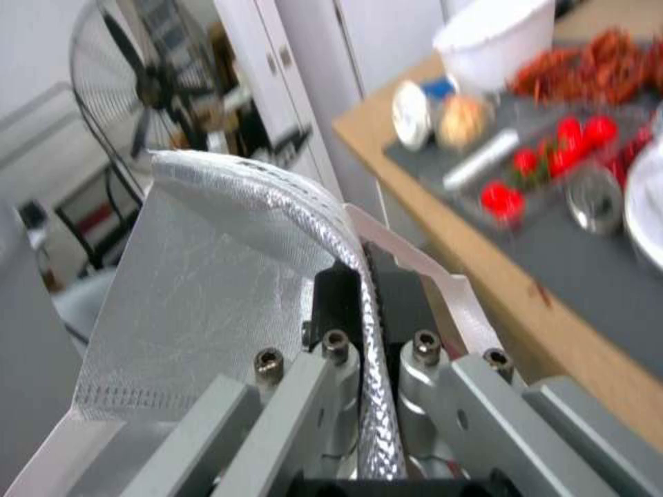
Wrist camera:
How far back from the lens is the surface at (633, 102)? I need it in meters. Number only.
0.426
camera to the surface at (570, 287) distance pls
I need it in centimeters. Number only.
30.8
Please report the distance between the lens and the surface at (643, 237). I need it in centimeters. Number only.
27.1
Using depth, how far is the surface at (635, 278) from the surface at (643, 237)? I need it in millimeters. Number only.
30
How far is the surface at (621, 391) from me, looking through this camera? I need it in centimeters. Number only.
23.7
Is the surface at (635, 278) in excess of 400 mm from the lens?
No.
